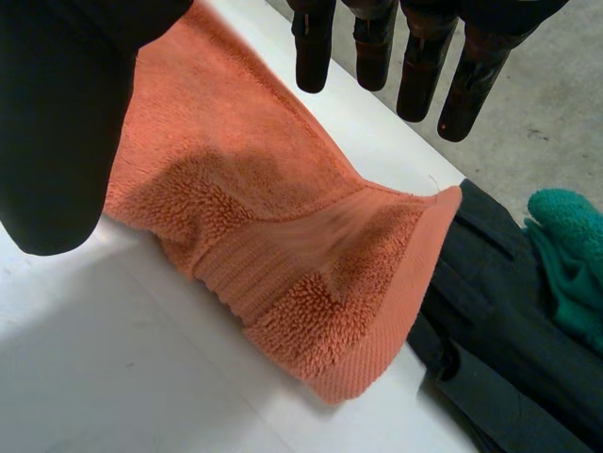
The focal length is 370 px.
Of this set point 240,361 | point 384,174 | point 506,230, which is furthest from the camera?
point 384,174

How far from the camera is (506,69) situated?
1.687ft

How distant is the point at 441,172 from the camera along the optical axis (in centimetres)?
51.1

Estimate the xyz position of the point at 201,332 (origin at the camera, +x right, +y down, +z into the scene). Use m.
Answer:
(-0.038, 0.043, 0.147)

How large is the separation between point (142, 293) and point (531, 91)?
0.570 metres

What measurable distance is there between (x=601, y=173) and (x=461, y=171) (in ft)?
0.584

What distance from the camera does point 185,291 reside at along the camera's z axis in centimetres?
15.5

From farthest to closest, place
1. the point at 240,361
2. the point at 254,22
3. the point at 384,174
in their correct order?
the point at 254,22 > the point at 384,174 > the point at 240,361

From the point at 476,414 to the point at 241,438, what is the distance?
107 millimetres

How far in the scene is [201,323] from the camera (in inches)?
5.89

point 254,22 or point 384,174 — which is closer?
point 384,174

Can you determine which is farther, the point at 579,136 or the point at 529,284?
the point at 579,136

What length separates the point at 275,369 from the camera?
0.508ft

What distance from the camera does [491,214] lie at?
0.871ft

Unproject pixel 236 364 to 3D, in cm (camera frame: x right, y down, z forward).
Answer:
(-2.5, 5.6, 14.6)

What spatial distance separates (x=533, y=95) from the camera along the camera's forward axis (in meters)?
0.510

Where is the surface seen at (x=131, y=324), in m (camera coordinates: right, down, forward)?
(-0.061, 0.037, 0.134)

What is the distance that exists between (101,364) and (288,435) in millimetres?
72

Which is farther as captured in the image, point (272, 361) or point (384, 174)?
point (384, 174)

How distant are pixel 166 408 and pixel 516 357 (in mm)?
159

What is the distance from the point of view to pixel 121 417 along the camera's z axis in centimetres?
11.4

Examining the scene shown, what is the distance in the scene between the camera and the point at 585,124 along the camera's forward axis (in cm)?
49.3
